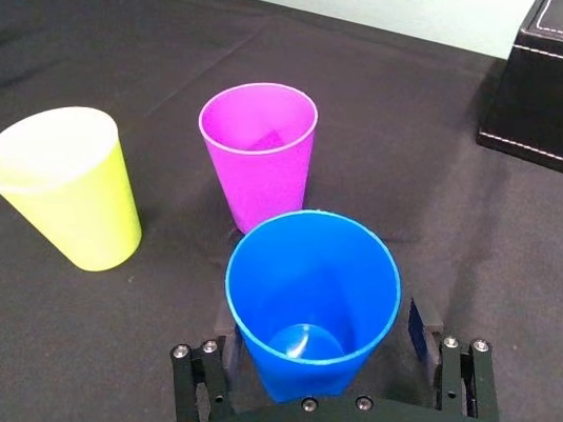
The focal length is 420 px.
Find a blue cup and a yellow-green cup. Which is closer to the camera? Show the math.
Blue cup: at (320, 320), depth ≈ 20.7 cm
Yellow-green cup: at (56, 164), depth ≈ 23.6 cm
Depths: 20.7 < 23.6
Answer: blue cup
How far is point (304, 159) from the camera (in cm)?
22.6
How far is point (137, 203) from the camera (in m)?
0.289
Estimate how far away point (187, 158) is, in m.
0.322
